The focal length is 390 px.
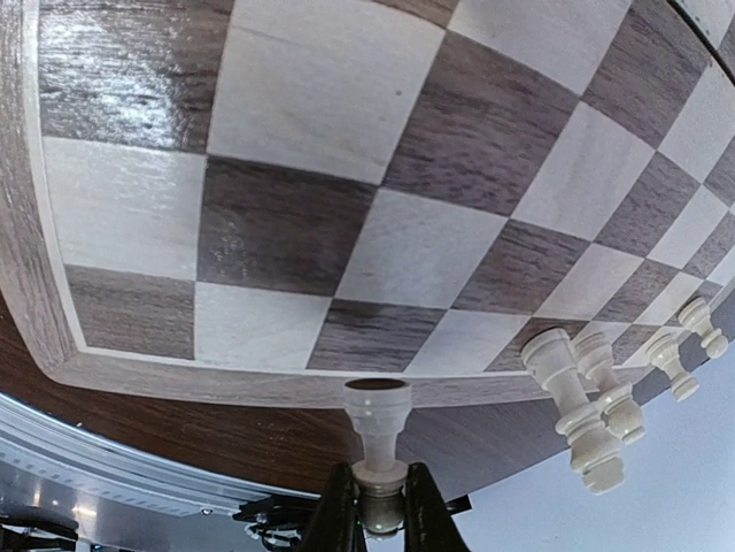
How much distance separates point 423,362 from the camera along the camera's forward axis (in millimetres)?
115

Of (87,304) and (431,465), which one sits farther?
(431,465)

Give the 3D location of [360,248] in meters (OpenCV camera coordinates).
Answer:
(-0.003, -0.005, 0.078)

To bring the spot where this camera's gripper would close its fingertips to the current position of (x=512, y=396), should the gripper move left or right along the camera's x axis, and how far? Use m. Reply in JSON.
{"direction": "right", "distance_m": 0.057}

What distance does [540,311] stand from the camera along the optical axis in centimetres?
10.8

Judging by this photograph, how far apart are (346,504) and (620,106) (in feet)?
0.329

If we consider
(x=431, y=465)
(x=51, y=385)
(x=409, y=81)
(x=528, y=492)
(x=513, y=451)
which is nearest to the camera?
(x=409, y=81)

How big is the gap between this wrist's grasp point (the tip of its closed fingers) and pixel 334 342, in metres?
0.039

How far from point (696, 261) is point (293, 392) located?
0.500 ft

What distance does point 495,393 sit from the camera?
5.67 inches

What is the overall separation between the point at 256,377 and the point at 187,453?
0.139m

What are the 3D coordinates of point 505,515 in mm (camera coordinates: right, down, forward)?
(171, 313, 416)

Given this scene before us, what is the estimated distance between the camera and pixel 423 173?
68 millimetres

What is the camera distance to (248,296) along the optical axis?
0.081 m

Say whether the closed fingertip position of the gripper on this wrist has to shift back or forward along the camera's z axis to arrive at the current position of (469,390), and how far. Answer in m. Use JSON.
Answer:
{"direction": "forward", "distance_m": 0.044}

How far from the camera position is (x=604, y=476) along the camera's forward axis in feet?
0.285

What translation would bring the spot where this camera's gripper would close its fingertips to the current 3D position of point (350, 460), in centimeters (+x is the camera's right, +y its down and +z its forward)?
(-1.6, 6.8, 14.3)

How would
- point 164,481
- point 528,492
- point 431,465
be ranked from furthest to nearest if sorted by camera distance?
point 528,492
point 431,465
point 164,481

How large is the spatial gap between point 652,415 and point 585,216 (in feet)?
1.344

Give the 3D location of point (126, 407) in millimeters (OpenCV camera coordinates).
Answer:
(-114, 63, 149)

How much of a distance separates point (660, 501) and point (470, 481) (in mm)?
229

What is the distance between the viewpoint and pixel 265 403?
115 millimetres

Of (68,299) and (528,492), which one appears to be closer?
(68,299)

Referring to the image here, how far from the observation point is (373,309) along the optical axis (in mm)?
93

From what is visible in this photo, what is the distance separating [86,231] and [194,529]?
0.427 metres

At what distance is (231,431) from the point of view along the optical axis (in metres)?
0.179
